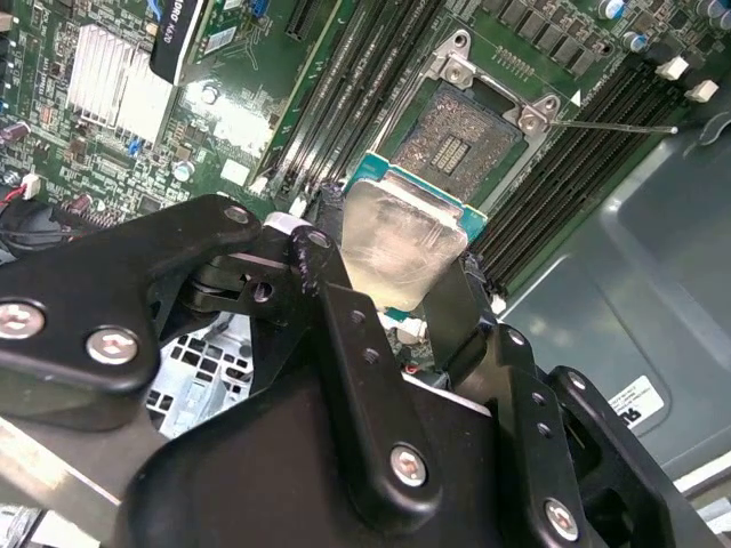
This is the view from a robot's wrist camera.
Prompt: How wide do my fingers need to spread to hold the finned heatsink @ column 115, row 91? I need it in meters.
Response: About 0.045 meters.

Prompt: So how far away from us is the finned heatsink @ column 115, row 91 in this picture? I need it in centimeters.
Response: That's 21.6 centimeters.

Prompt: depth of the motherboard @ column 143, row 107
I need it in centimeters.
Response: 22.1 centimeters.

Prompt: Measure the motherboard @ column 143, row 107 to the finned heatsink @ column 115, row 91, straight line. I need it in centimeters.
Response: It comes to 1.4 centimeters.

